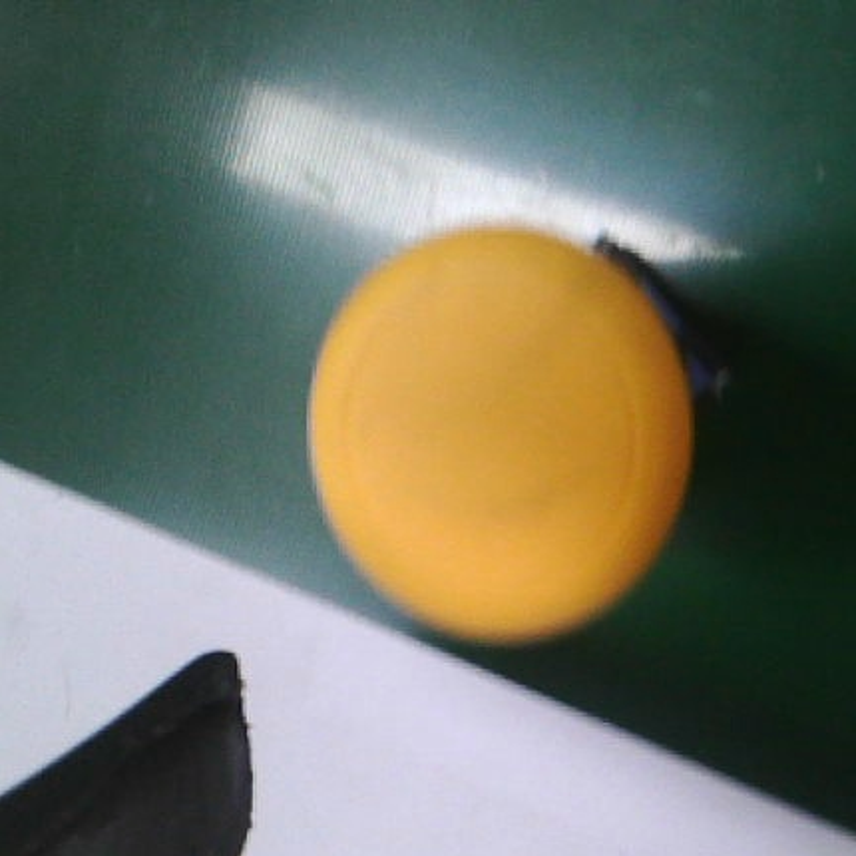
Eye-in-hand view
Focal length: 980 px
(1) How wide must the gripper open to fit around the yellow button?
a) 9mm
b) 41mm
c) 19mm
Solution: b) 41mm
(2) At what distance from the camera does the yellow button appear?
a) 68mm
b) 46mm
c) 150mm
d) 101mm
Solution: d) 101mm
